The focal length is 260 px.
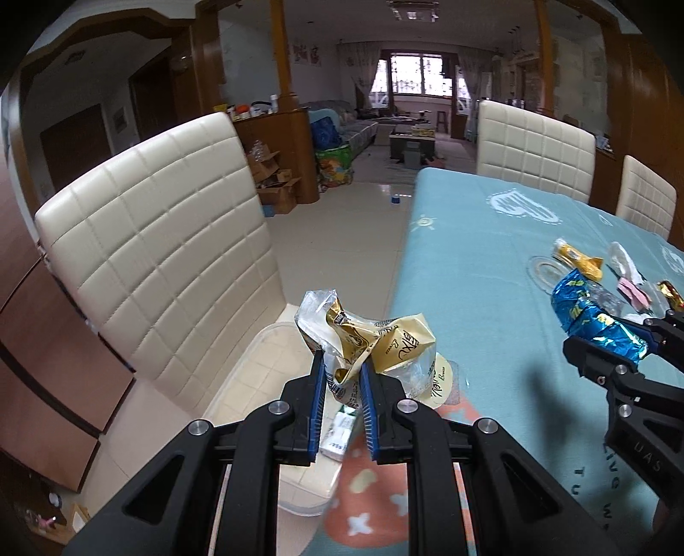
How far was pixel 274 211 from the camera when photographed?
212.4cm

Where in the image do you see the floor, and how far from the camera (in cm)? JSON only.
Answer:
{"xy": [342, 239], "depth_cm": 175.1}

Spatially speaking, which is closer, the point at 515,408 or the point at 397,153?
the point at 515,408

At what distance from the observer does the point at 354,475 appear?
14.1 cm

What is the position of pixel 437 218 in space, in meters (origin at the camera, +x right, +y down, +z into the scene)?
(0.142, -0.107, 0.364)

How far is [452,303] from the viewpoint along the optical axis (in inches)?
9.39

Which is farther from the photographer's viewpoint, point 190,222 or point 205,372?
point 205,372

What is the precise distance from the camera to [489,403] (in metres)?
0.160

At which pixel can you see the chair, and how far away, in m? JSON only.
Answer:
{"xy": [162, 239], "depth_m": 0.322}

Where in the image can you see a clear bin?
[265, 342]

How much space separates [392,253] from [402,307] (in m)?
1.389

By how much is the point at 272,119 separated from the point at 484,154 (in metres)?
1.843

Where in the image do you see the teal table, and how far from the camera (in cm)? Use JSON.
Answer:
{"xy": [470, 265], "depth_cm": 27.8}

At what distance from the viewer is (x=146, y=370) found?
0.304 meters

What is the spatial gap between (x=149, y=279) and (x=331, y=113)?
8.929 feet

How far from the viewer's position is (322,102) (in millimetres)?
3697

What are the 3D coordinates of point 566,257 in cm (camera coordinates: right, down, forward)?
(30.5, -4.6, 25.9)

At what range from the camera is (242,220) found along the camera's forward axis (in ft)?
1.518

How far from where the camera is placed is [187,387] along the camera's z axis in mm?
387

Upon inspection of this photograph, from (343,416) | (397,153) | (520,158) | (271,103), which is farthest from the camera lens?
(397,153)

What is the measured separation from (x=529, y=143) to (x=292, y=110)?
1.848 metres
